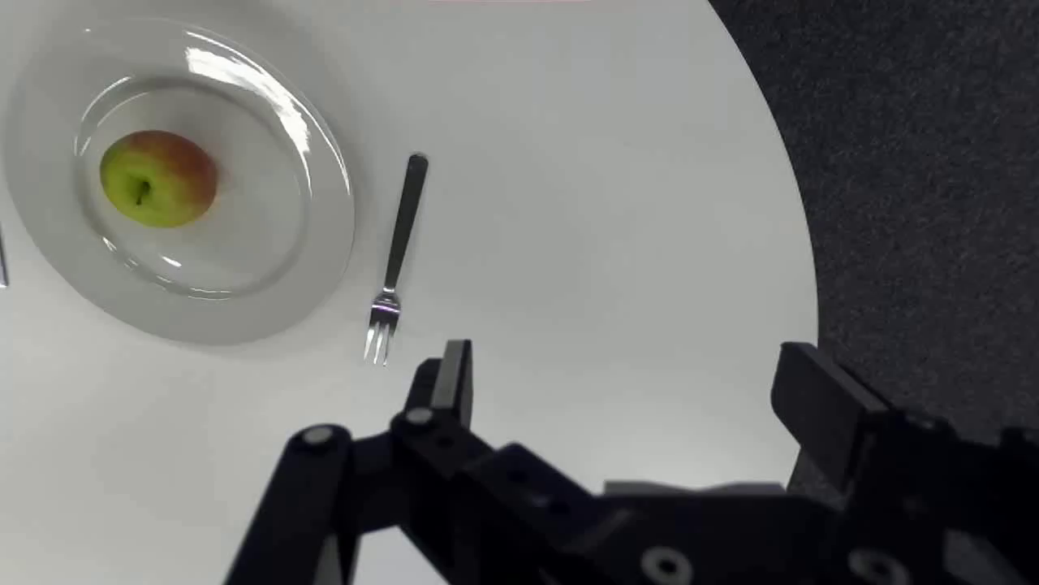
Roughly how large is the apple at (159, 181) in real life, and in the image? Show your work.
Actual span: about 6.6 cm
Endpoints: (159, 131), (159, 227)
Apparent span = 227 - 131 = 96 px
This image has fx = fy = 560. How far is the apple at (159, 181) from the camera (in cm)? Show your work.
Depth = focal length * actual span / apparent span = 560 * 6.6 / 96 = 38.5 cm
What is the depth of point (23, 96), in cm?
39.4
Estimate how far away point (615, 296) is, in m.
0.504
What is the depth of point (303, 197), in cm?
44.4
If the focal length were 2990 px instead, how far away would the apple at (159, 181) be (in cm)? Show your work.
Depth = focal length * actual span / apparent span = 2990 * 6.6 / 96 = 205.6 cm
